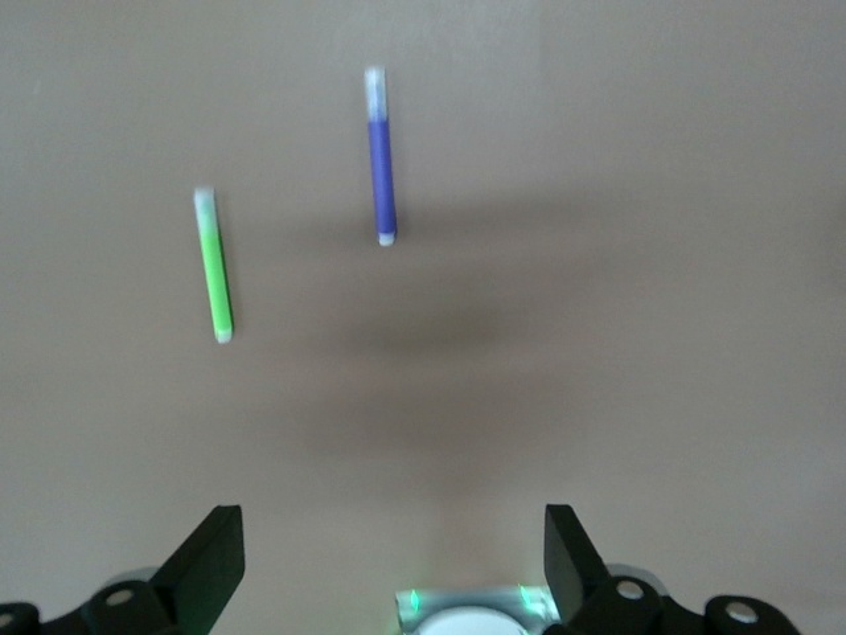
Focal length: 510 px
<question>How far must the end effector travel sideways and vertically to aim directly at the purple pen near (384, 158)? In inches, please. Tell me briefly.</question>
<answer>That's 1.0 inches left and 6.7 inches up.</answer>
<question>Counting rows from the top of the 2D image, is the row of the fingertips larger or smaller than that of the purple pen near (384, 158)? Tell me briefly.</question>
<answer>The row number is larger for the fingertips.</answer>
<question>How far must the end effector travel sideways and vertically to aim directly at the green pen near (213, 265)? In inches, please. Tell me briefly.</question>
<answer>That's 6.9 inches left and 3.5 inches up.</answer>
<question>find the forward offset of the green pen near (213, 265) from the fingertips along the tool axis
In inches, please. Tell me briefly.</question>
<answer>I'd say 11.4 inches.</answer>
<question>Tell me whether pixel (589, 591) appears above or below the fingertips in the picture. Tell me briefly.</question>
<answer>Pixel (589, 591) appears below the fingertips in the picture.</answer>
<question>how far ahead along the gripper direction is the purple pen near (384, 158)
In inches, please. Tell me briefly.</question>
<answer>Looks like 10.0 inches.</answer>
